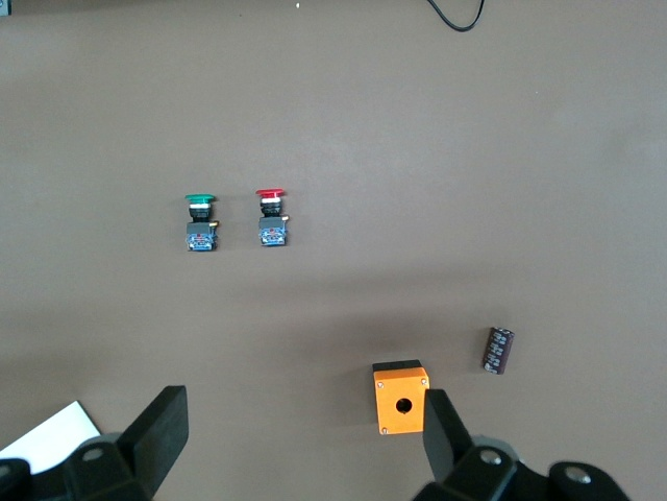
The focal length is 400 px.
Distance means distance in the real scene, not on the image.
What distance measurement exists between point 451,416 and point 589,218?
56.4cm

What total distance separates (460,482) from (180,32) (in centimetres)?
63.8

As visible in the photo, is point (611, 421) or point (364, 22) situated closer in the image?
point (364, 22)

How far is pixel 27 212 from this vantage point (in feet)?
1.935

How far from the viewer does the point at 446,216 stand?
579 millimetres

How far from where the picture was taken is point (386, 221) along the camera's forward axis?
58.1 centimetres

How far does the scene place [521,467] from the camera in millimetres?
106

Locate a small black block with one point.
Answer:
(498, 350)

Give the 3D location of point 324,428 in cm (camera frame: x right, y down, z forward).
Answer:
(-1.8, 27.0, 61.6)

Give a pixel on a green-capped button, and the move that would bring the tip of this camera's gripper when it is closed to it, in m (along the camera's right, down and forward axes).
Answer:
(198, 218), offset (-0.182, -0.106, 0.399)

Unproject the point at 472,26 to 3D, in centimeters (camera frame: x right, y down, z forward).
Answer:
(18.8, -31.0, 55.0)

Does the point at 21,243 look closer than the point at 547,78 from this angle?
No

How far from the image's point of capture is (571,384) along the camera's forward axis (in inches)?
23.68

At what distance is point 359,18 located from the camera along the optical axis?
0.552m

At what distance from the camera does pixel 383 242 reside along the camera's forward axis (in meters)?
0.585

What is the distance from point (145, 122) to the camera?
57.3 centimetres

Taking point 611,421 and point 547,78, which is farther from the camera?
point 611,421

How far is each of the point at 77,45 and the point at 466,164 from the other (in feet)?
1.884

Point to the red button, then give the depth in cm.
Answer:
[273,218], 55.6 cm

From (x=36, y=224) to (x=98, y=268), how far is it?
0.110 meters
